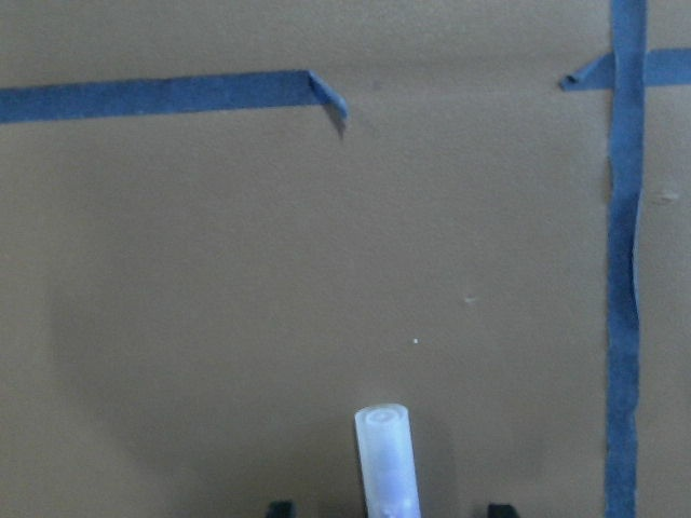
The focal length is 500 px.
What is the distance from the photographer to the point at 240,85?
0.476ft

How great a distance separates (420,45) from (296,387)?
0.354ft

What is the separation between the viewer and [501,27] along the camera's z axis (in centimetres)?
14.2

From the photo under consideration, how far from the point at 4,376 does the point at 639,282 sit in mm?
197

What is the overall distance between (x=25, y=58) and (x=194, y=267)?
0.08 metres

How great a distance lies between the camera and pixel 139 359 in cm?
15.4

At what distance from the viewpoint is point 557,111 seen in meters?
0.14

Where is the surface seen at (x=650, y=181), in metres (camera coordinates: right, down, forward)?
(0.089, -0.022, 0.146)

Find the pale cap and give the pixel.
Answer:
(385, 459)

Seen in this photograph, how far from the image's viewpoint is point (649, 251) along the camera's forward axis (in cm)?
14.8

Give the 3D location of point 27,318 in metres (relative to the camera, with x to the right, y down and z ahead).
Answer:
(-0.098, 0.019, 0.153)

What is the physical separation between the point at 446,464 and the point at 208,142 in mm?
122

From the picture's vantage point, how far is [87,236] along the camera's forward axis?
150 mm

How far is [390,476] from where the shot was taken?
145 millimetres

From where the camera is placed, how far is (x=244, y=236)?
0.491 ft
